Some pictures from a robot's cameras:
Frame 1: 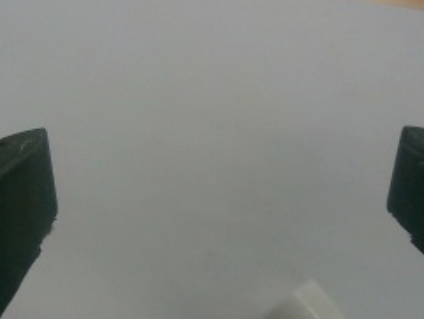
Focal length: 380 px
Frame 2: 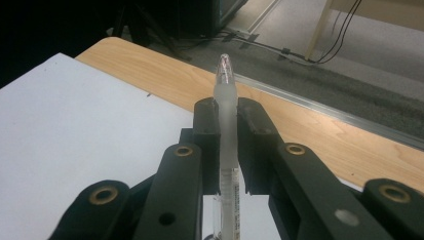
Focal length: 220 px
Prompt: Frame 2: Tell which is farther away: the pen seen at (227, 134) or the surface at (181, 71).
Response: the surface at (181, 71)

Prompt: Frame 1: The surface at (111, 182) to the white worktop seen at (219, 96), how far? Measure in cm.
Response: 8.4 centimeters

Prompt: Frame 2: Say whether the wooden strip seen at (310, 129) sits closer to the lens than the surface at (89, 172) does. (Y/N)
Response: N

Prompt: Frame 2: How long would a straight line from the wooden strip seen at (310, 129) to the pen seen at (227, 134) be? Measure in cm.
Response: 25.1 centimeters

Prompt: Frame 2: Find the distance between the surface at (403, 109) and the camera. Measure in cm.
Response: 120.8 centimeters

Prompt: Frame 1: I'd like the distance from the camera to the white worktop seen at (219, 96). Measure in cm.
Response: 23.2 centimeters

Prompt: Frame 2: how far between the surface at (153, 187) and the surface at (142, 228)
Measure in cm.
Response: 1.2 centimeters

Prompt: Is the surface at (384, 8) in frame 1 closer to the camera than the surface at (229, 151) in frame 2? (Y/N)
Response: N

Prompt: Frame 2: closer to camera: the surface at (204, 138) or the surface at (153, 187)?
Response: the surface at (153, 187)

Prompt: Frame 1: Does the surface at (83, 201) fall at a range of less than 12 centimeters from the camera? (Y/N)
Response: N

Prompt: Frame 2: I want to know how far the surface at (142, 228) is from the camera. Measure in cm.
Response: 4.7 centimeters

